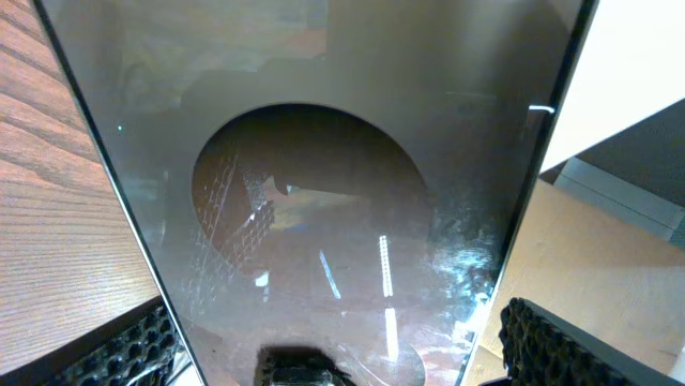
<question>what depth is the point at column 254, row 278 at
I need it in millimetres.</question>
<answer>83</answer>
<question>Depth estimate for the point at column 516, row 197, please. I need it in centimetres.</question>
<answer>6.8</answer>
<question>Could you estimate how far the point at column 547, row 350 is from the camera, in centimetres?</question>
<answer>8.0</answer>
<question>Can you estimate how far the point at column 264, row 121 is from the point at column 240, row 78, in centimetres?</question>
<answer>0.9</answer>
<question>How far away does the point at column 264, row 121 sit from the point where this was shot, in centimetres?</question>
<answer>6.5</answer>
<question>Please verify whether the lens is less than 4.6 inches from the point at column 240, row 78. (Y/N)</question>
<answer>Y</answer>
